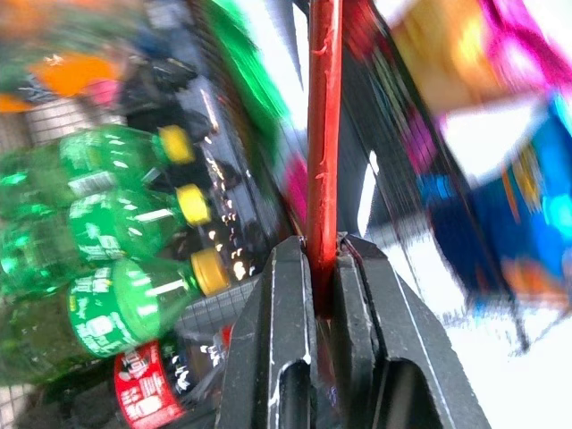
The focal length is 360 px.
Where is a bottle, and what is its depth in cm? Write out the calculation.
Location: (118, 307)
Edges: (90, 272), (122, 351)
Span in pixels = √((122 − 90)² + (351 − 272)²) = 85 px
Actual span ≈ 5.5 cm
Distance from the camera = focal length × actual span / span in pixels = 360 × 5.5 / 85 = 23.3 cm
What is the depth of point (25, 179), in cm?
29.5
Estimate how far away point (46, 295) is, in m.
0.23
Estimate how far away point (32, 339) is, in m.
0.22
